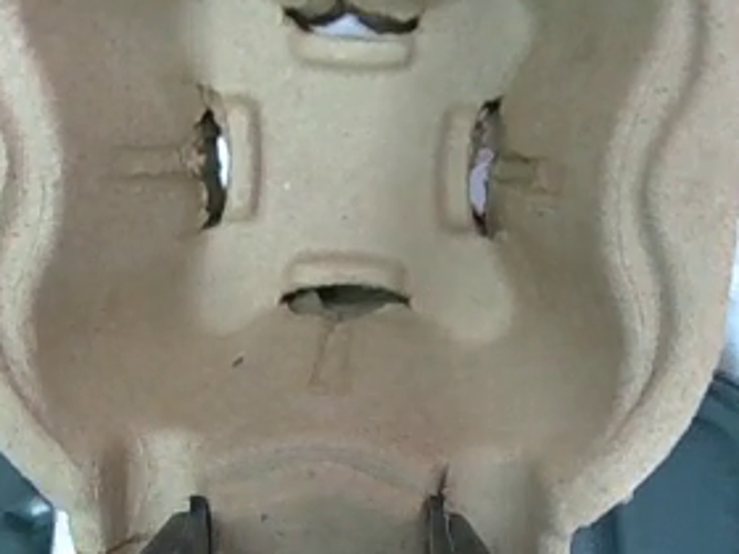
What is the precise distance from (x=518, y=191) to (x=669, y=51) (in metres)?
0.040

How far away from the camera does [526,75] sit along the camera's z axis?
0.549ft

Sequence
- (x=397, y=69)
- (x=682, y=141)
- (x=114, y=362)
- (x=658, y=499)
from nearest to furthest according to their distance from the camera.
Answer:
1. (x=682, y=141)
2. (x=114, y=362)
3. (x=397, y=69)
4. (x=658, y=499)

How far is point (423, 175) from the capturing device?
0.594 feet

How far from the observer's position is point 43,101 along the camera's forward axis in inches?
5.46

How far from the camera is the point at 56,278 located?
145 millimetres

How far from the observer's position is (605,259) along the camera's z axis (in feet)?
0.459

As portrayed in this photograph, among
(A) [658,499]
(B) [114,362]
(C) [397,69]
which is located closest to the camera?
(B) [114,362]

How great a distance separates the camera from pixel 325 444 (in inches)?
5.77

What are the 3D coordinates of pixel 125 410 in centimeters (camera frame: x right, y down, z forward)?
(-3.7, 2.0, 15.4)

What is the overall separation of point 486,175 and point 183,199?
0.052 m

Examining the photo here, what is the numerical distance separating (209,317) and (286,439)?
3.5 cm

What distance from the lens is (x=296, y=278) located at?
180 mm

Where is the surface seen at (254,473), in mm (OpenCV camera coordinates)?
(-17, 28, 147)

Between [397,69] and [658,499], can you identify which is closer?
[397,69]

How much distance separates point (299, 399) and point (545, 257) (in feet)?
0.143

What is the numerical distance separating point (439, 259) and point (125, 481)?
0.066m

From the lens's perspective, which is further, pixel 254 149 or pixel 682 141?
pixel 254 149

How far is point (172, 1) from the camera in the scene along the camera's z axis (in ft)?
0.543

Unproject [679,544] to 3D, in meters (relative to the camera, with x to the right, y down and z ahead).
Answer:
(0.079, 0.068, 0.258)

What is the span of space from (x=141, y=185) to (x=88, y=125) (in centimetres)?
1.7

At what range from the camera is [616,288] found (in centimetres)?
13.8

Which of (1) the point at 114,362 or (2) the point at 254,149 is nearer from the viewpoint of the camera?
(1) the point at 114,362
